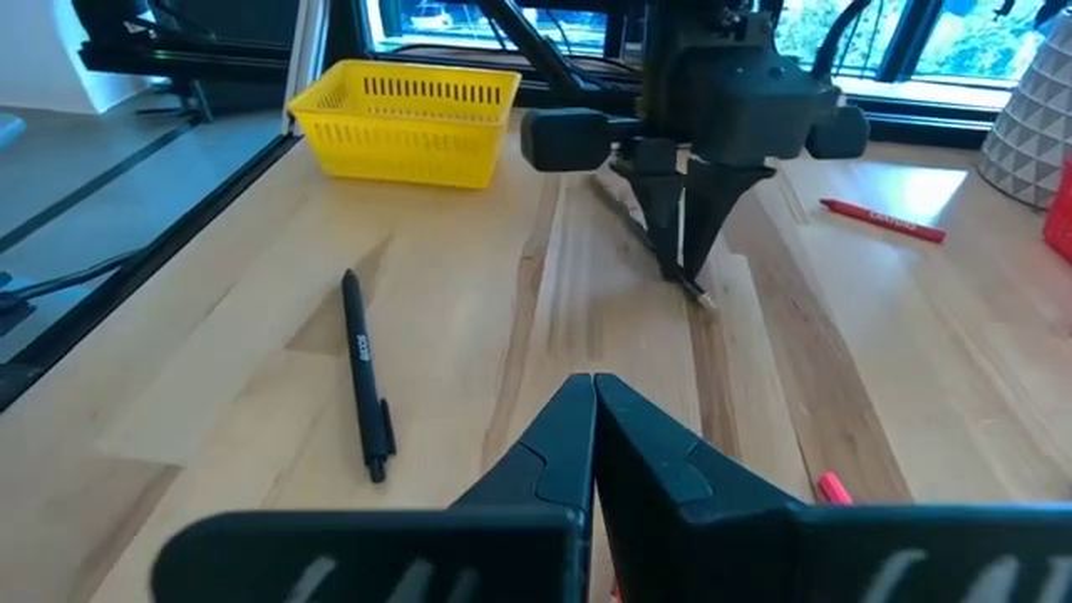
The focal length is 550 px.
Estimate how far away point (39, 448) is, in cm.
22.7
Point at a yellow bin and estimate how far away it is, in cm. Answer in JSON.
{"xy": [404, 123], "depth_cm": 37.3}
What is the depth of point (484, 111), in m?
0.464
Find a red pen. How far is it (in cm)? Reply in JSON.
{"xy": [843, 208], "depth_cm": 41.1}
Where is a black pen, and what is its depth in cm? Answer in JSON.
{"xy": [374, 416], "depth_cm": 24.0}
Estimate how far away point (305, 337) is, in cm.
28.5
